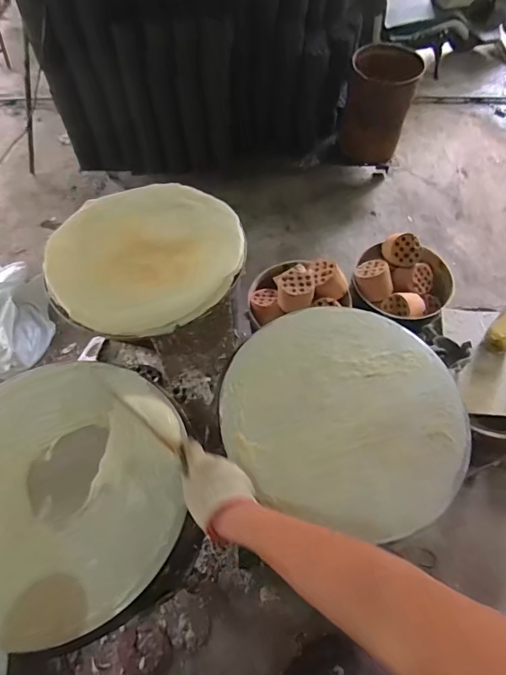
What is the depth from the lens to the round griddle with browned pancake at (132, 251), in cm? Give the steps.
Edge pixels: (43, 261), (245, 261)
Actual span parallel to the image plane ≈ 39.0 cm
Apparent span = 245 - 43 = 202 px
Focal length ≈ 430 px
Depth = focal length · actual span / apparent span = 430 · 39.0 / 202 = 83.0 cm
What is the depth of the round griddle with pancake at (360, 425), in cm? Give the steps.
Edge pixels: (219, 425), (470, 425)
Actual span parallel to the image plane ≈ 40.3 cm
Apparent span = 470 - 219 = 251 px
Depth = focal length · actual span / apparent span = 430 · 40.3 / 251 = 69.0 cm
